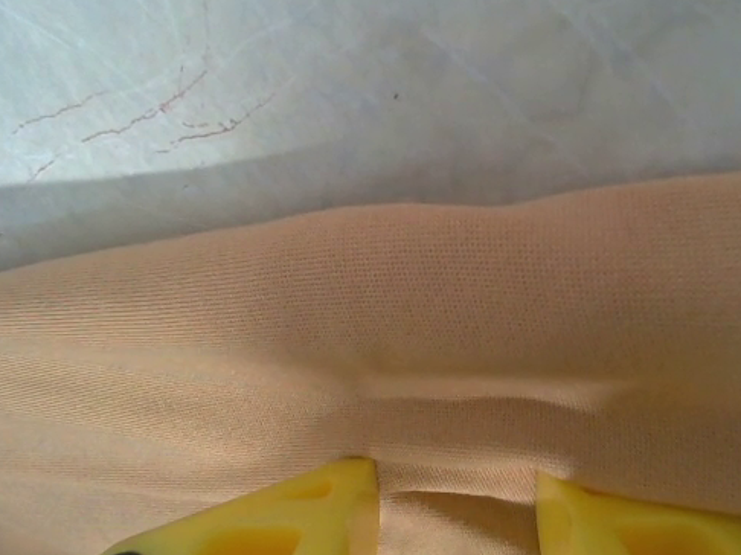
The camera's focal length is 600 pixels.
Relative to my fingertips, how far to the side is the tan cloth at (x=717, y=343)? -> 2.7 cm right
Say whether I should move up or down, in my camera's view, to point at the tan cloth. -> Up
